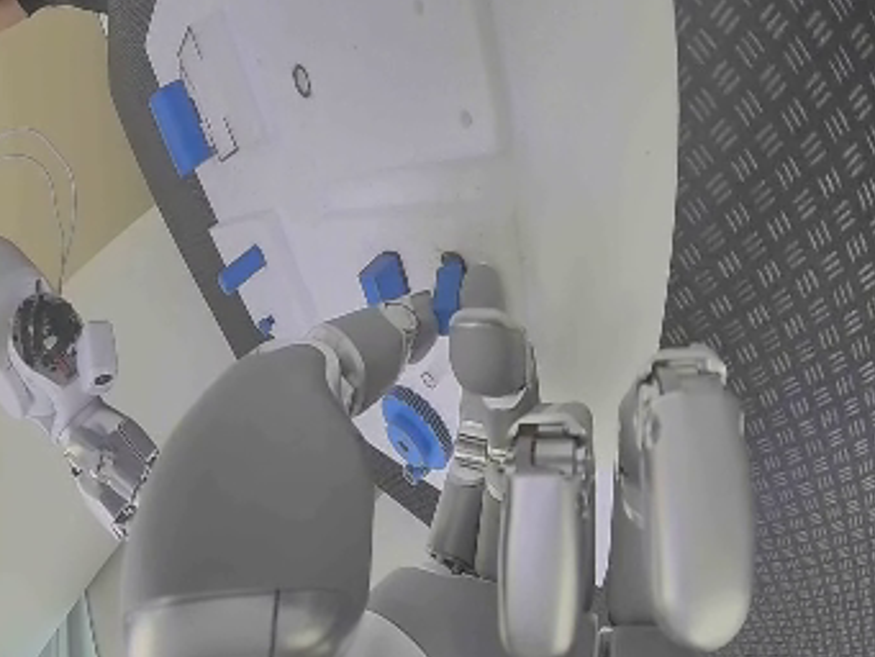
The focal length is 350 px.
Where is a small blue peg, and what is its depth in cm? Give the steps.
Location: (386, 281)
Edges: (359, 284), (404, 272)
Apparent span = √((404 − 359)² + (284 − 272)²) = 47 px
Real span ≈ 2.0 cm
Depth = focal length × real span ÷ apparent span = 350 × 2.0 ÷ 47 = 14.9 cm
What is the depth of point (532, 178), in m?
0.096
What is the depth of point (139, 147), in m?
0.407
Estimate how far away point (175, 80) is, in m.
0.191
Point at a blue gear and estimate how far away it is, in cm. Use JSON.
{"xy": [409, 427], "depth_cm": 23.3}
